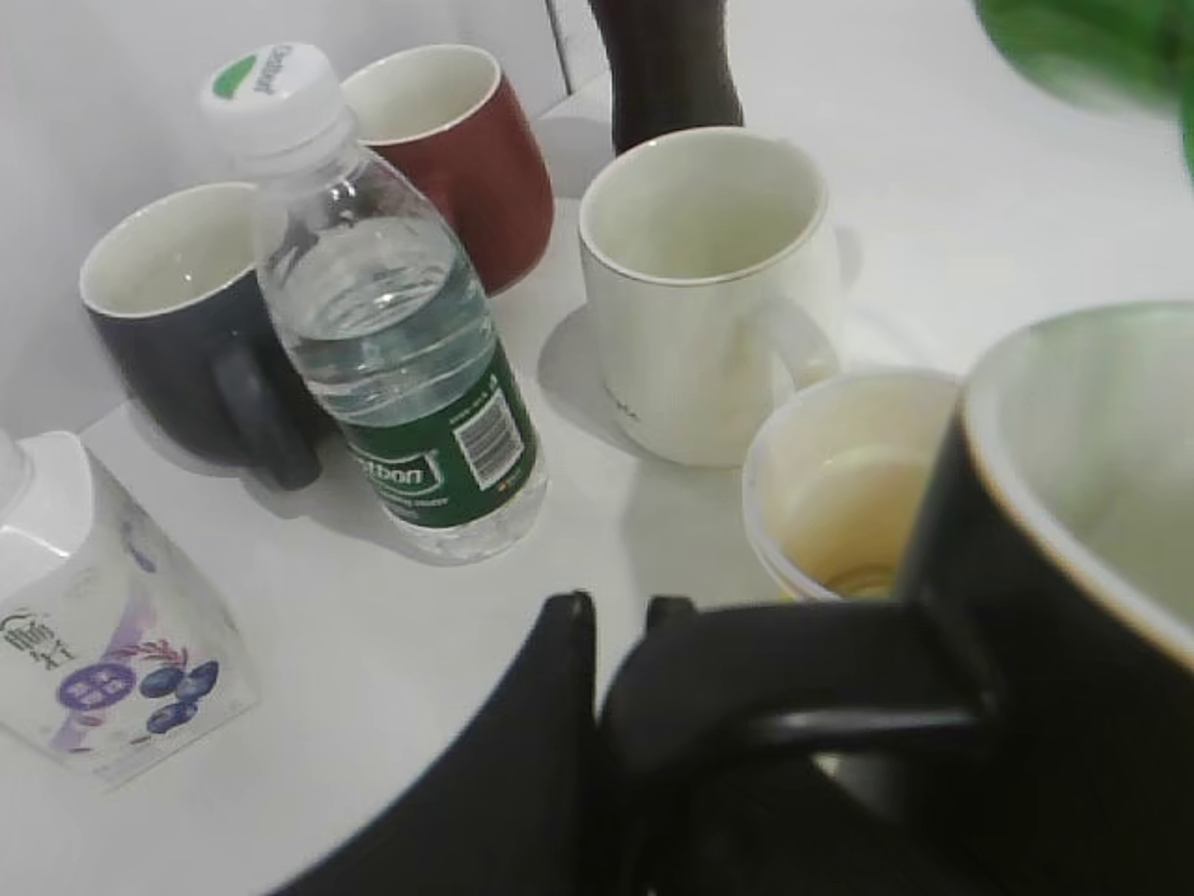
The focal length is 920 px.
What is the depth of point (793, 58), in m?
0.494
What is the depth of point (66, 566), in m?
0.235
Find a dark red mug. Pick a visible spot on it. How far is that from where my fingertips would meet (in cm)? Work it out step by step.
Where the fingertips would meet: at (618, 688), depth ~ 12.0 cm
Dark red mug: at (456, 150), depth ~ 36.3 cm
Ahead = object depth - fingertip depth = 36.3 - 12.0 = 24.3 cm
Right of the fingertips ~ -5.8 cm
Down from the fingertips ~ -14.1 cm
Distance = sqrt(ahead**2 + right**2 + down**2) = sqrt(24.3**2 + (-5.8)**2 + (-14.1)**2) = 28.7 cm
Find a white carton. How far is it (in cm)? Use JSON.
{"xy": [84, 616], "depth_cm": 24.5}
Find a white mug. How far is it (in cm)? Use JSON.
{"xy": [698, 299], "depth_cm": 27.1}
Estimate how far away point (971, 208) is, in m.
0.392
